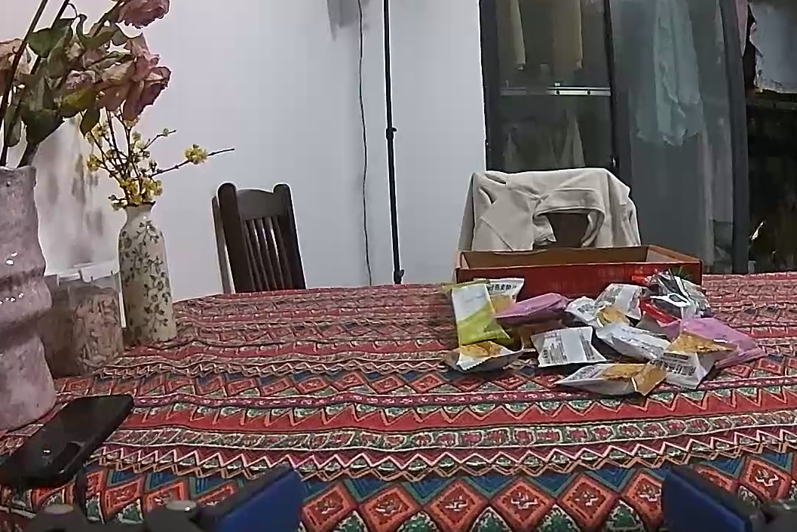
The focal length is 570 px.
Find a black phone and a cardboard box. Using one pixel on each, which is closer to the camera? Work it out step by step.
Black phone: at (62, 444), depth ≈ 33.8 cm
Cardboard box: at (548, 271), depth ≈ 70.2 cm
Compare the depths: 33.8 < 70.2
Answer: black phone
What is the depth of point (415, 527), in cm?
28.1
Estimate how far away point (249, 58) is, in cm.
120.9
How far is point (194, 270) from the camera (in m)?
1.017
